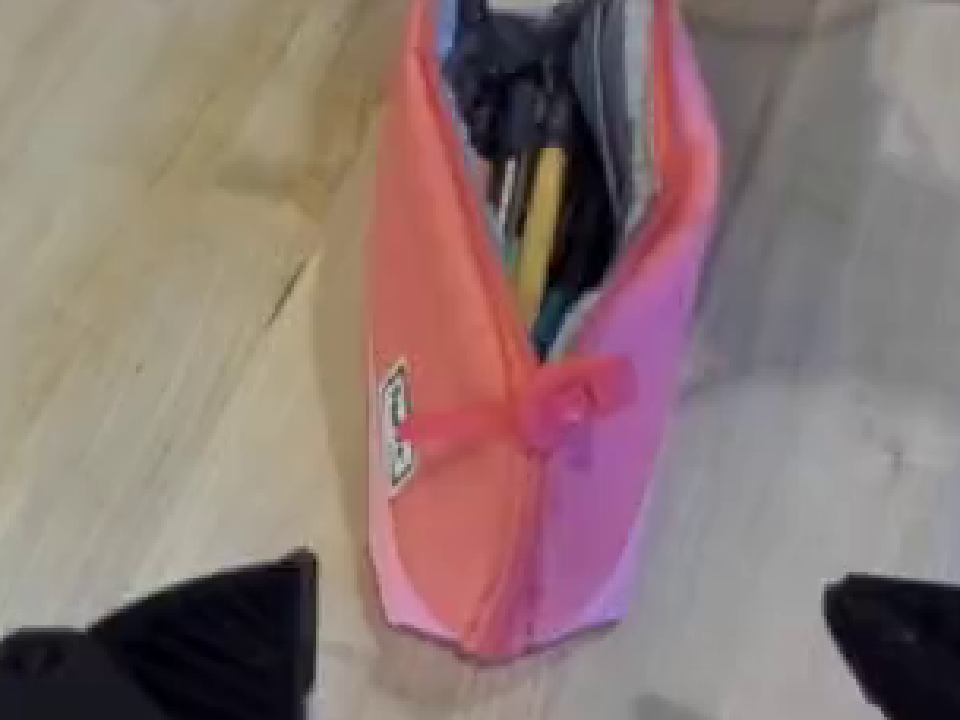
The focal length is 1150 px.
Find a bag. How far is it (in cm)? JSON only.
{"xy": [519, 412], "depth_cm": 28.2}
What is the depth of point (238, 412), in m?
0.389
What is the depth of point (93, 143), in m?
0.434
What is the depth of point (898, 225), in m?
0.410
